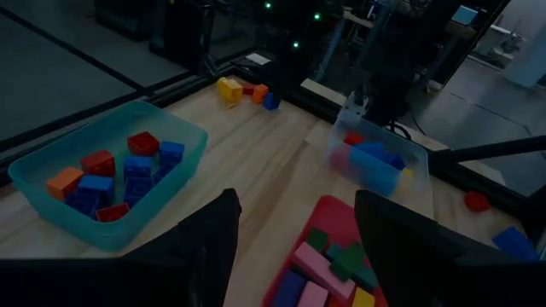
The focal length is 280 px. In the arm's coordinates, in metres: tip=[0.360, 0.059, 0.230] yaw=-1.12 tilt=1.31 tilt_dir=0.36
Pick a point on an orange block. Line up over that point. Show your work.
Orange block: pixel (63, 182)
Where the gripper would land: below the picture
Error right in the picture: about -0.193 m
Error up in the picture: about 0.149 m
Picture right, in the arm's axes = (cos(yaw), sin(yaw)) = (cos(-1.12), sin(-1.12)) = (0.436, -0.900)
Picture up, in the arm's axes = (-sin(yaw), cos(yaw)) = (0.900, 0.436)
Move = error right * picture right + error up * picture up = -0.193 * (0.436, -0.900) + 0.149 * (0.900, 0.436) = (0.050, 0.239) m
Target = tip + move = (0.360, 0.059) + (0.050, 0.239) = (0.410, 0.298) m
Distance to move = sqrt(0.050^2 + 0.239^2) = 0.244 m
Lined up already (within 0.02 m)? 0.244 >= 0.02, so no
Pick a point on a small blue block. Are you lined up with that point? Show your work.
Small blue block: pixel (139, 186)
Where the gripper would land: below the picture
Error right in the picture: about -0.122 m
Error up in the picture: about 0.173 m
Picture right, in the arm's axes = (cos(yaw), sin(yaw)) = (cos(-1.12), sin(-1.12)) = (0.436, -0.900)
Picture up, in the arm's axes = (-sin(yaw), cos(yaw)) = (0.900, 0.436)
Move = error right * picture right + error up * picture up = -0.122 * (0.436, -0.900) + 0.173 * (0.900, 0.436) = (0.103, 0.185) m
Target = tip + move = (0.360, 0.059) + (0.103, 0.185) = (0.463, 0.244) m
Distance to move = sqrt(0.103^2 + 0.185^2) = 0.212 m
Lined up (within 0.02 m)? 0.212 >= 0.02, so no
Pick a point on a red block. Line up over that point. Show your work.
Red block: pixel (142, 144)
Where the gripper would land: below the picture
Error right in the picture: about -0.145 m
Error up in the picture: about 0.248 m
Picture right, in the arm's axes = (cos(yaw), sin(yaw)) = (cos(-1.12), sin(-1.12)) = (0.436, -0.900)
Picture up, in the arm's axes = (-sin(yaw), cos(yaw)) = (0.900, 0.436)
Move = error right * picture right + error up * picture up = -0.145 * (0.436, -0.900) + 0.248 * (0.900, 0.436) = (0.160, 0.239) m
Target = tip + move = (0.360, 0.059) + (0.160, 0.239) = (0.520, 0.298) m
Distance to move = sqrt(0.160^2 + 0.239^2) = 0.288 m
Lined up already (within 0.02 m)? 0.288 >= 0.02, so no
